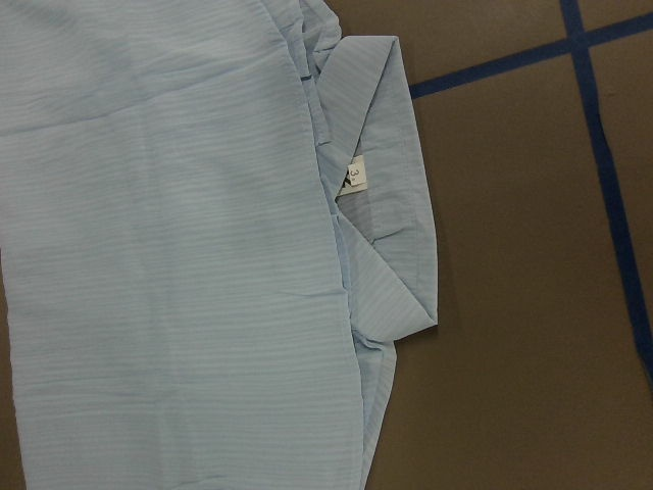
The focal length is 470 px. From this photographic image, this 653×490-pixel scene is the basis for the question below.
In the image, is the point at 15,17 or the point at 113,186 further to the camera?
the point at 15,17

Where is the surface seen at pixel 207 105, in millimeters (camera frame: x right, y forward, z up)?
(-97, 380, 111)

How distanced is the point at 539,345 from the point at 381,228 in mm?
126

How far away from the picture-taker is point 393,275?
12.85 inches

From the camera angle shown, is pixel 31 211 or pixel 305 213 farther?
pixel 31 211

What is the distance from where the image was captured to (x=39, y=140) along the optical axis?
43.9 cm

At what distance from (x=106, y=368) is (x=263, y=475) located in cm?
16.3

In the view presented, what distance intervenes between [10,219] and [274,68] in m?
0.299

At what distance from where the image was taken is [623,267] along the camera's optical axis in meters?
0.282

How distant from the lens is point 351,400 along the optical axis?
13.05 inches

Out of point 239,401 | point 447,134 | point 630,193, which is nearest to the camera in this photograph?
point 630,193

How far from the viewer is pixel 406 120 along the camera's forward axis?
1.070ft

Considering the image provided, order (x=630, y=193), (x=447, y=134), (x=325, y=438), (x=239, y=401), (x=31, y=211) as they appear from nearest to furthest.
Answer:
(x=630, y=193) < (x=447, y=134) < (x=325, y=438) < (x=239, y=401) < (x=31, y=211)

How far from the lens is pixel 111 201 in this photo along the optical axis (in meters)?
0.410

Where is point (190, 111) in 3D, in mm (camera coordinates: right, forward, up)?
(-112, 385, 108)

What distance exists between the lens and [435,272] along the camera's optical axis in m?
0.317

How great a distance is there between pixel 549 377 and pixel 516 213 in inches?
4.11

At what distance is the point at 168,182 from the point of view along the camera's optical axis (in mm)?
389

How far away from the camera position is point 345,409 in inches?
13.14

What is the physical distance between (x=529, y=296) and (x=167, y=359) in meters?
0.278

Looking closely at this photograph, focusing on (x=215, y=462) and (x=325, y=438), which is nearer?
(x=325, y=438)

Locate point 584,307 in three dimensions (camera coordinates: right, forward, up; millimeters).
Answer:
(157, 289, -39)

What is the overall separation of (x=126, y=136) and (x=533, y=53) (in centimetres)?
32.4
